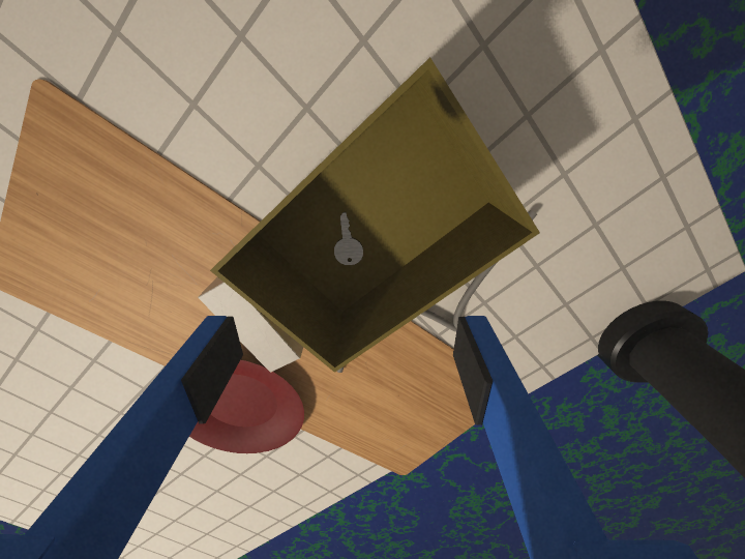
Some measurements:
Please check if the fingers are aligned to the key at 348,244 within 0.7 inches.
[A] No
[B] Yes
A

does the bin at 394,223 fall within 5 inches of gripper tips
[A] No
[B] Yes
A

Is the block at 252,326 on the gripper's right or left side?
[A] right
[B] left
B

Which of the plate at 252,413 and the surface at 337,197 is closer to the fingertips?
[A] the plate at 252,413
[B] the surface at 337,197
B

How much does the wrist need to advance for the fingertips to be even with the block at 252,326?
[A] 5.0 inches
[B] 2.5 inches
A

